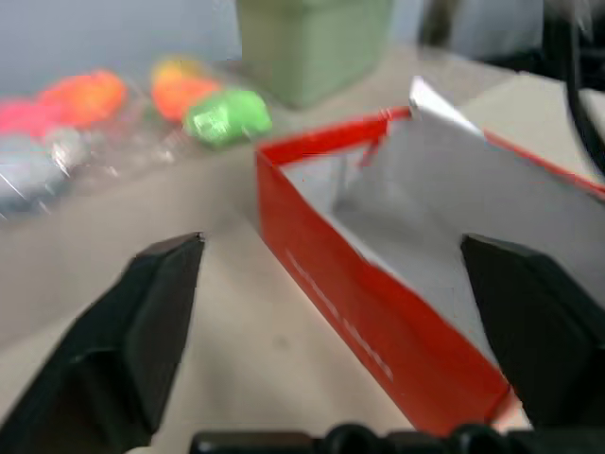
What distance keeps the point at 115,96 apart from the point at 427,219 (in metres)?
0.389

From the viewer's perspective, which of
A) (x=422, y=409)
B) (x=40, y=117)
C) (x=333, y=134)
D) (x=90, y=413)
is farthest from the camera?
(x=40, y=117)

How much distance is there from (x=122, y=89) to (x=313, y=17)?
0.248 meters

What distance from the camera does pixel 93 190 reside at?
1.124ft

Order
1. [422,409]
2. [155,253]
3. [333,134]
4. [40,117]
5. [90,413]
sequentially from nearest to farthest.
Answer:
[90,413] < [155,253] < [422,409] < [333,134] < [40,117]

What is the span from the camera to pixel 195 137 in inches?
16.17

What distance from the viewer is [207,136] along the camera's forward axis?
15.78 inches

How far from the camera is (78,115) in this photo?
0.410 m

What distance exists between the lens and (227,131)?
1.314 feet

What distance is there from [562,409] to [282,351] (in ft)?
0.578

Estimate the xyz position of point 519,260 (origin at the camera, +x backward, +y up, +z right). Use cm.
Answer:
(-7.7, -0.7, 4.5)

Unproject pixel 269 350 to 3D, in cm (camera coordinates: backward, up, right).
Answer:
(-22.6, -7.4, -1.9)

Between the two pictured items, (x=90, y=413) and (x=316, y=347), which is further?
(x=316, y=347)

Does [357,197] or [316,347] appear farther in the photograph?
[357,197]

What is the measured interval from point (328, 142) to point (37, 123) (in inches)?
12.70

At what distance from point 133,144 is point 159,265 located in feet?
1.213

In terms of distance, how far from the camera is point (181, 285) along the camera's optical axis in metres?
0.084

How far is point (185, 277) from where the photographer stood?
0.286ft

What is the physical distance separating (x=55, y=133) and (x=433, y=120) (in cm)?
33.8

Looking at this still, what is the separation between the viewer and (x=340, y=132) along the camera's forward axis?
0.270 meters

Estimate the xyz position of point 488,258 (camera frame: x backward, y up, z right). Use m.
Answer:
(-0.090, -0.007, 0.045)

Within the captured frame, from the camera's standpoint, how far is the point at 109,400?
0.201ft
